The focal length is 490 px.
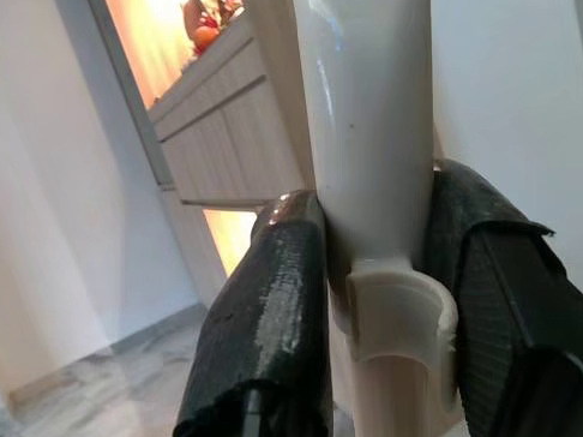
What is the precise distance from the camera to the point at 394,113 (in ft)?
0.246

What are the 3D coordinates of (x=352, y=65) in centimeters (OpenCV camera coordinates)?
(0.9, -2.4, 7.4)

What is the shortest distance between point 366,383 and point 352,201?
0.112 feet

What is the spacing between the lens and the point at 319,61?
77 mm

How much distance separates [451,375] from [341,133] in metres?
0.040

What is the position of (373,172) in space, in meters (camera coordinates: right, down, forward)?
(0.013, -0.007, 0.077)

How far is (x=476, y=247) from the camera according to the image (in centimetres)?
6.7

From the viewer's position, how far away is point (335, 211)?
0.081m

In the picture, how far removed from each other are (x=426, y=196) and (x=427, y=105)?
0.015 metres

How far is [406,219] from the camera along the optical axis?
79mm

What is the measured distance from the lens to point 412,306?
7.5cm

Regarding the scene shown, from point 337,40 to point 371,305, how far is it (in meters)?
0.041

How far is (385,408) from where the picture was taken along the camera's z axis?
0.310ft

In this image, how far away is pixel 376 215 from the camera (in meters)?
0.078

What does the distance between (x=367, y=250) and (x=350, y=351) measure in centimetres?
1.7

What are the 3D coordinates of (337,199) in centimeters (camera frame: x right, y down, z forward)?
(0.8, -0.3, 8.0)

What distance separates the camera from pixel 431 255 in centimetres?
8.1
